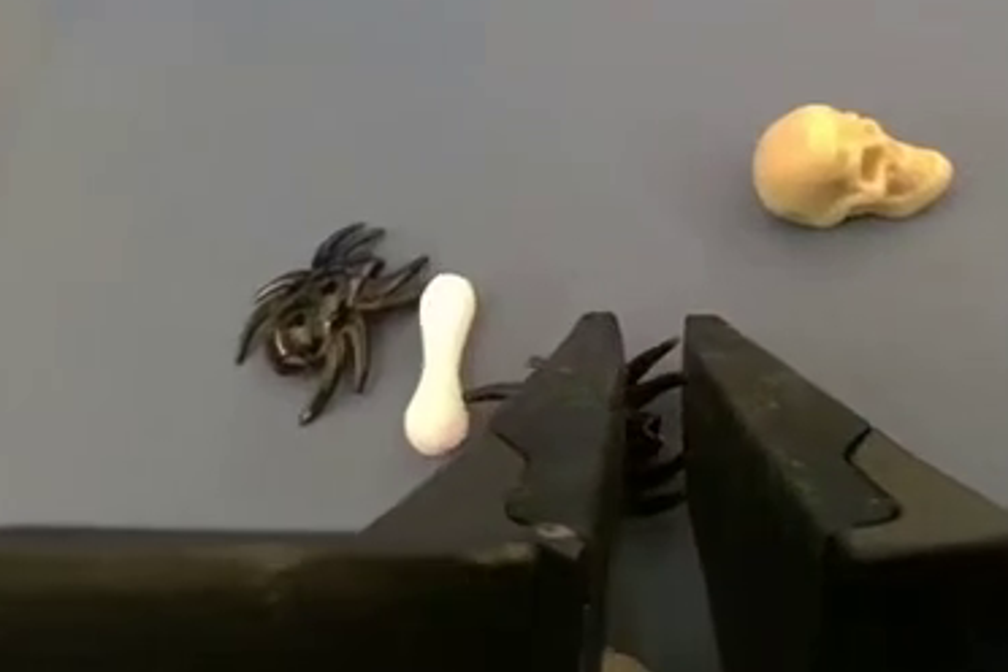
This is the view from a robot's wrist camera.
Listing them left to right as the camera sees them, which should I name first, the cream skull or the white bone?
the white bone
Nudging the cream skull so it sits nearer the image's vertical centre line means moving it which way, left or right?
left
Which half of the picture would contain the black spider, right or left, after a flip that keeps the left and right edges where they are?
left
